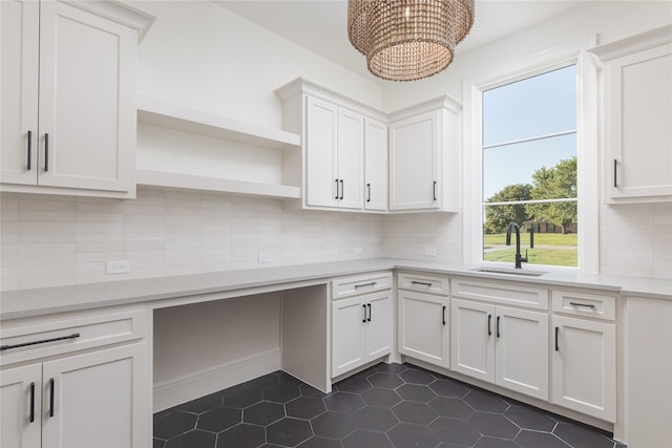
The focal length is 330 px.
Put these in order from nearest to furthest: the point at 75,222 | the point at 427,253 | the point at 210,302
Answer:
the point at 75,222 → the point at 210,302 → the point at 427,253

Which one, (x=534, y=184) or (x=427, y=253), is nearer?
(x=534, y=184)

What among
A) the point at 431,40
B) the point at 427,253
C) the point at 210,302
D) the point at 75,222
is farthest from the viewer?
the point at 427,253

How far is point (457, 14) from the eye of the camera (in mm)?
1691

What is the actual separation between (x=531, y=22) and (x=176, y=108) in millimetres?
2953

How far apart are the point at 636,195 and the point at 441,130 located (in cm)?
153

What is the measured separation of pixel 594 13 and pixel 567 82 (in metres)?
0.50

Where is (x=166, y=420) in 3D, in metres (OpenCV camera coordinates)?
(-1.10, 1.28, 2.17)

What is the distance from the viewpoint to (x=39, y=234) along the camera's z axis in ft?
6.05

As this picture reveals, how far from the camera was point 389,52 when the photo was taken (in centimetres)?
201

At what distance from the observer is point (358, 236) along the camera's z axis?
3672 mm

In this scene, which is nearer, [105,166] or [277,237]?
[105,166]

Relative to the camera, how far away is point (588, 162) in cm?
258

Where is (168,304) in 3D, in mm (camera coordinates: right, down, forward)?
(-889, 429, 1770)

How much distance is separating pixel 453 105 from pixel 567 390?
2.49 meters

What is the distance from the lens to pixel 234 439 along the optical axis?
1.98 m

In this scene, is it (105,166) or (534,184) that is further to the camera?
(534,184)

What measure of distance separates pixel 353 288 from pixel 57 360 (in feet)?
6.09

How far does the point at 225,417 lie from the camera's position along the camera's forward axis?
2.21 meters

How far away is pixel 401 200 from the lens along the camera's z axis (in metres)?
3.41

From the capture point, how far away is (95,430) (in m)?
1.54

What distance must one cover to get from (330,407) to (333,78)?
3050 millimetres

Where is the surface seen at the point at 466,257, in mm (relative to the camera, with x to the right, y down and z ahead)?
(1272, 327, 3242)
